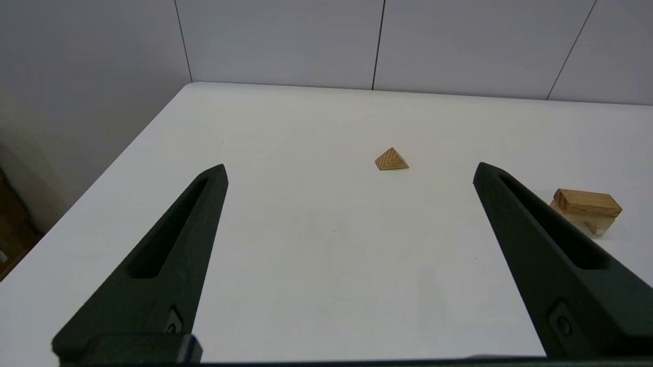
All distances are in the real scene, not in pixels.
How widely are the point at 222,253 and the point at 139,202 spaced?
14.2cm

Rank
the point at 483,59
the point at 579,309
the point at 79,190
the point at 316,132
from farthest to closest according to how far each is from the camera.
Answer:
the point at 79,190 → the point at 483,59 → the point at 316,132 → the point at 579,309

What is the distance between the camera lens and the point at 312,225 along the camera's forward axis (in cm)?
39.5

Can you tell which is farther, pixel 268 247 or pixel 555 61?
pixel 555 61

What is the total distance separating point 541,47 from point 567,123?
166 mm

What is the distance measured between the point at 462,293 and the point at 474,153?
0.28m

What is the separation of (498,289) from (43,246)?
0.48 m

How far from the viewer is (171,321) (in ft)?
0.24

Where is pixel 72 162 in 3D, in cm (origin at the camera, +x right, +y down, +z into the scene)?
(-68.8, -6.7, 86.4)

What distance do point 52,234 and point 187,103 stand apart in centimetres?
34.2

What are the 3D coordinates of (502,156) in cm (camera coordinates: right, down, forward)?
(28.2, -5.2, 54.0)

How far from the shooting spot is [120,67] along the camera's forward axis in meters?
0.70

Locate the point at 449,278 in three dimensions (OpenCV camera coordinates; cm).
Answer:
(12.5, 9.6, 34.9)

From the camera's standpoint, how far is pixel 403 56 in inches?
26.78

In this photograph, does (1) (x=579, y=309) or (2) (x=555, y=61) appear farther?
(2) (x=555, y=61)

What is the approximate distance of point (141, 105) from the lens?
0.75 m

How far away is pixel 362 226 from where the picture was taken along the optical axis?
0.40m

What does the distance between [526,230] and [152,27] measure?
0.77 meters

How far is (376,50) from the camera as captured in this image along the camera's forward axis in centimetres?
67.2

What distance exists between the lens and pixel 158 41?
664mm

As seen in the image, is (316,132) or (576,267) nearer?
(576,267)

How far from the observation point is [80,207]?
0.39 meters

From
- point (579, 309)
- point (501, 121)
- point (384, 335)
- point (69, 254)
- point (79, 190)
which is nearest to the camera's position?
point (579, 309)
